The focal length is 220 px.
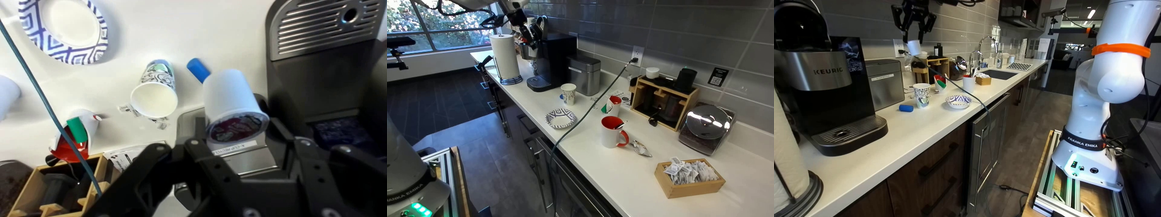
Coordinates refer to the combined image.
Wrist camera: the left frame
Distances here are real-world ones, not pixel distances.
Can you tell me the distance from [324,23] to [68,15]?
18.66 inches

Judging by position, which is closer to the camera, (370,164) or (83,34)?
(370,164)

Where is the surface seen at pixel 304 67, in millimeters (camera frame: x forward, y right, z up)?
(416, 205, 79)

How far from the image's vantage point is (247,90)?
159mm

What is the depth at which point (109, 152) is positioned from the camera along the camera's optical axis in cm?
70.4

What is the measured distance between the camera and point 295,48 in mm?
428

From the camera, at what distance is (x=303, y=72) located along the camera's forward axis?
40.8cm

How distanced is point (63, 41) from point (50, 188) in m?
0.490

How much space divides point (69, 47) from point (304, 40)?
1.517 ft

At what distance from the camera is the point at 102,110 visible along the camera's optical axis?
0.581 m

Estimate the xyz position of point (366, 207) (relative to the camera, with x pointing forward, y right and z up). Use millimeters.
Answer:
(106, 81, -47)

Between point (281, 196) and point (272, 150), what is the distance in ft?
0.227

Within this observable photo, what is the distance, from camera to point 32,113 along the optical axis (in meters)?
0.583

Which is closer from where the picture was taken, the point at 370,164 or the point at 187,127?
the point at 370,164

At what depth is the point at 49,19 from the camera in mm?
421

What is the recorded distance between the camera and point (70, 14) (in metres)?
0.417

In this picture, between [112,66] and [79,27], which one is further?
[112,66]
